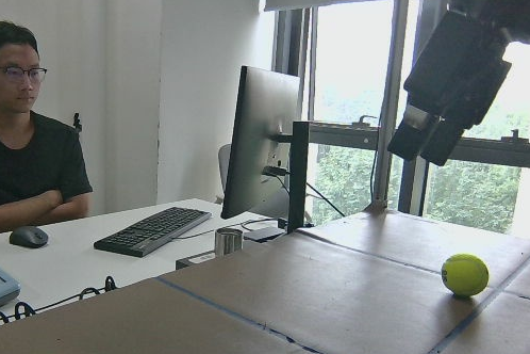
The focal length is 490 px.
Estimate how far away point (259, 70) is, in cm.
105.5
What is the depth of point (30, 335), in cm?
60.0
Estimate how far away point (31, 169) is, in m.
1.618
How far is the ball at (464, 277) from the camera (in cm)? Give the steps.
Real size ≈ 6.4 cm
Endpoints: (464, 254), (464, 295)
Apparent size = 295 - 254 = 41 px
Depth = focal length * real size / apparent size = 490 * 6.4 / 41 = 76.5 cm
